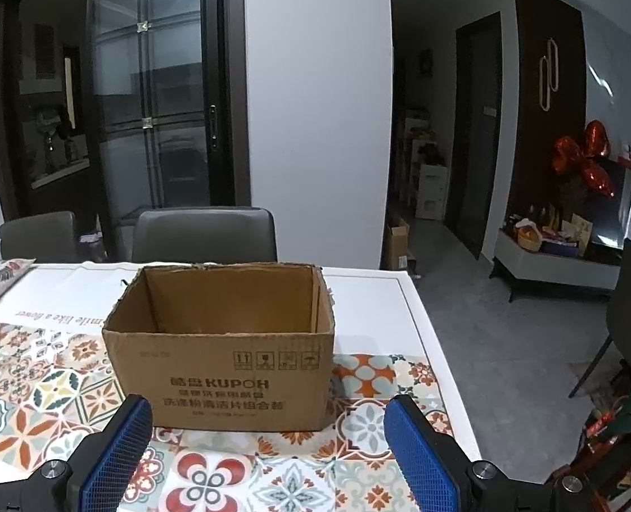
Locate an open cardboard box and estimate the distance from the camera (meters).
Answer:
[219, 357], 0.303 meters

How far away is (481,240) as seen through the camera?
2734 mm

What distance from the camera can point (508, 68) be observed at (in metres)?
1.995

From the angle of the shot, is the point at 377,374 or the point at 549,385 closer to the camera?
the point at 377,374

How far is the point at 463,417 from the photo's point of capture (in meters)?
0.388

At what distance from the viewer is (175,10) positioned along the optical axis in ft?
3.946

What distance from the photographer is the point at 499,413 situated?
1228 mm

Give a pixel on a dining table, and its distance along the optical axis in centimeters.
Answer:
(382, 301), 65.1 centimeters

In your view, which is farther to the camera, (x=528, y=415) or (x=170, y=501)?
(x=528, y=415)

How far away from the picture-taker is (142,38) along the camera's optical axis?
1.247m

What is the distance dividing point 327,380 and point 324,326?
0.199 feet

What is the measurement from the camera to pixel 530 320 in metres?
1.902

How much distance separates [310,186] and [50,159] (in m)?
2.537

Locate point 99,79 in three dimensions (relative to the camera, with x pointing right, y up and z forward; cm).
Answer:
(-100.9, 92.1, 130.5)

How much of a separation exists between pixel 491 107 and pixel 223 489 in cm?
305.9

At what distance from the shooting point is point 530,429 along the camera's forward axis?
1.137 m

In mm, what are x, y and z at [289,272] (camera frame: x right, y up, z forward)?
(-32, -20, 432)

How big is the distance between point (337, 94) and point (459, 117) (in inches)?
91.85

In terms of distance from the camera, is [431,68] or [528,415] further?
[431,68]
